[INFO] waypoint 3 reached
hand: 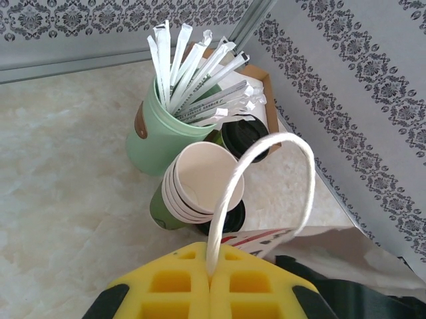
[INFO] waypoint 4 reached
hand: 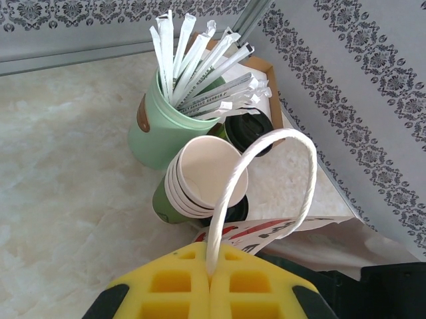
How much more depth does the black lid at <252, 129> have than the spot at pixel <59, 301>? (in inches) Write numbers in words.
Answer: Four inches
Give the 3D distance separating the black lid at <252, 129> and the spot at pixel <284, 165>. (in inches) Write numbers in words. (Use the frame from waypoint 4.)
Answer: Eight inches
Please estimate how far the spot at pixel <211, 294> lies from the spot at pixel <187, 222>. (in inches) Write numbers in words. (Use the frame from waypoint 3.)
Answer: Eleven inches
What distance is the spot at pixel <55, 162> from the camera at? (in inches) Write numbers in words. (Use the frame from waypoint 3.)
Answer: Fifteen inches
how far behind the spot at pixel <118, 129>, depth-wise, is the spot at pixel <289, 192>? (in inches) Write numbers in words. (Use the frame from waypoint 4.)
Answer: Five inches
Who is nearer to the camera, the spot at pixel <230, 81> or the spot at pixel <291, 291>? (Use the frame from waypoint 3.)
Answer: The spot at pixel <291, 291>
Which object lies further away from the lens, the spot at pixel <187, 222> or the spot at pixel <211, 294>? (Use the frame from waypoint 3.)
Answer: The spot at pixel <187, 222>
